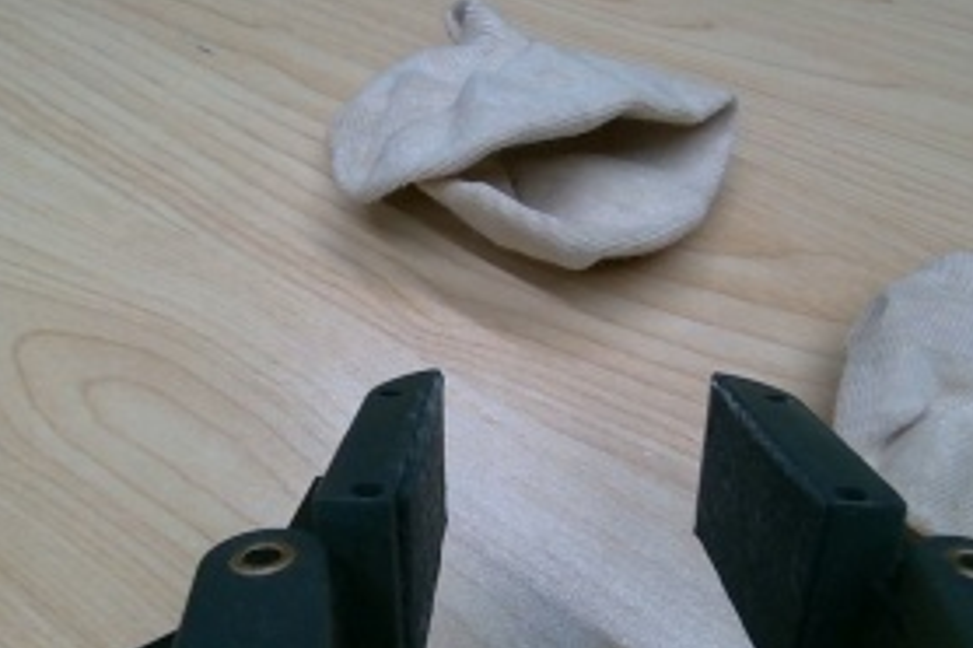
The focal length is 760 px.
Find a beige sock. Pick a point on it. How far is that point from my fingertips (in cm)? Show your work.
Where the fingertips would meet: at (573, 453), depth: about 11.2 cm
Beige sock: at (544, 159), depth: about 18.9 cm
Forward = object depth - fingertip depth = 18.9 - 11.2 = 7.7 cm
Right of the fingertips: about -0.1 cm
Down from the fingertips: about -6.8 cm
Straight-line distance = sqrt(forward^2 + right^2 + down^2) = sqrt(7.7^2 + (-0.1)^2 + (-6.8)^2) = 10.3 cm
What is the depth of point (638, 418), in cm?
15.3
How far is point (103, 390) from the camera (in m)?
0.152
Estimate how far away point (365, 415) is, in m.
0.089
